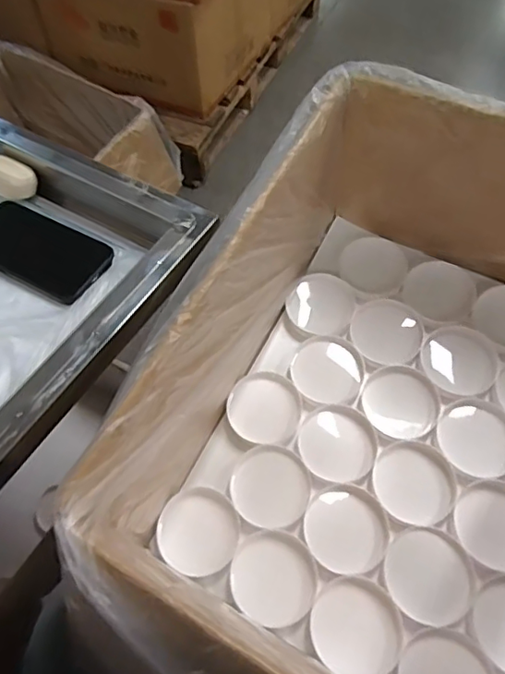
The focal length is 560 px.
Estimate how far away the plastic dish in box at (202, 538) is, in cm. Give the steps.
Endpoints: (197, 487), (197, 578)
True size ~ 8.7 cm
Size in pixels = 578 - 487 = 91 px
Depth = focal length * true size / size in pixels = 560 * 8.7 / 91 = 53.5 cm
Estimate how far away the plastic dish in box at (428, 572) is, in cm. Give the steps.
Endpoints: (428, 529), (428, 626)
True size ~ 8.6 cm
Size in pixels = 626 - 529 = 97 px
Depth = focal length * true size / size in pixels = 560 * 8.6 / 97 = 49.6 cm
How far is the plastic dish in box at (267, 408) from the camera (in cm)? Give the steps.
Endpoints: (225, 408), (301, 408)
True size ~ 8.2 cm
Size in pixels = 301 - 225 = 76 px
Depth = focal length * true size / size in pixels = 560 * 8.2 / 76 = 60.4 cm
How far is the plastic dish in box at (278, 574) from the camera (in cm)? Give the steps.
Endpoints: (273, 531), (273, 630)
True size ~ 8.8 cm
Size in pixels = 630 - 531 = 99 px
Depth = focal length * true size / size in pixels = 560 * 8.8 / 99 = 49.8 cm
